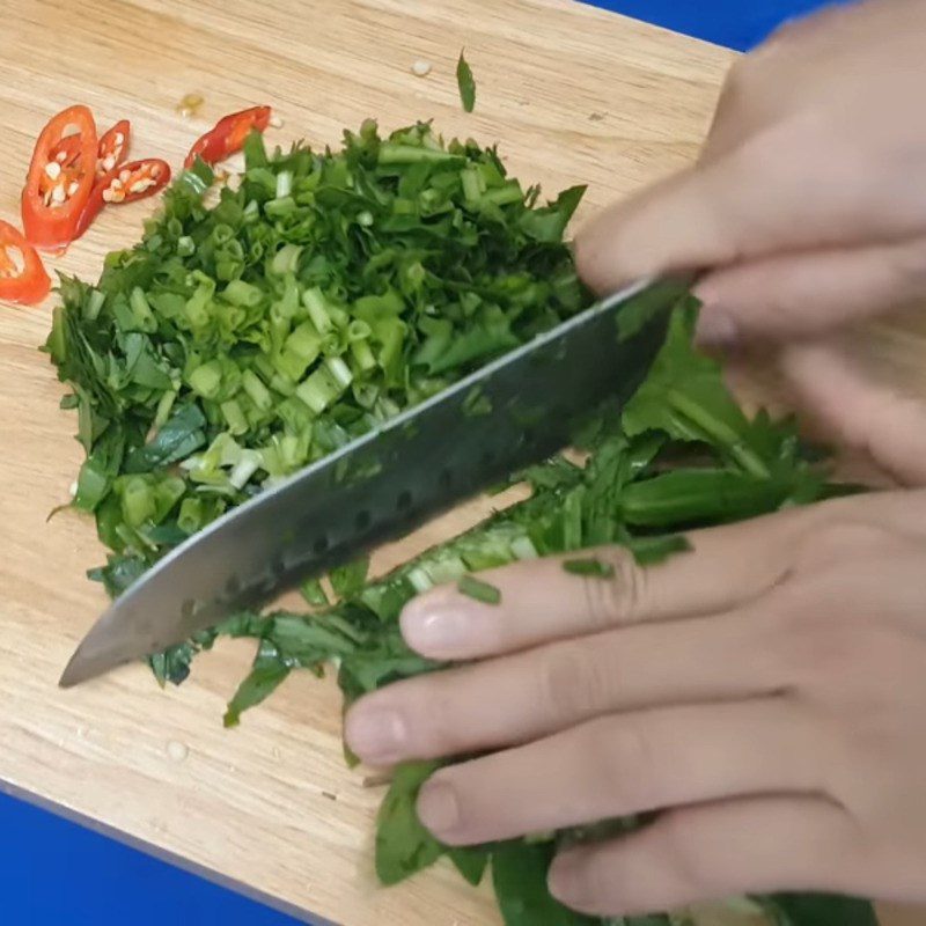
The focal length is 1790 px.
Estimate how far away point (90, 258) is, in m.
0.47
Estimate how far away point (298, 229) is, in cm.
43.2
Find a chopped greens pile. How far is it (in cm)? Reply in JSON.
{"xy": [293, 321], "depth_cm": 42.5}
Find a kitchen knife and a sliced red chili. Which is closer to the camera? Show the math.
Kitchen knife: at (389, 479), depth ≈ 41.4 cm
Sliced red chili: at (59, 178), depth ≈ 46.6 cm
Comparison: 41.4 < 46.6
Answer: kitchen knife
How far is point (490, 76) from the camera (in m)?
0.49
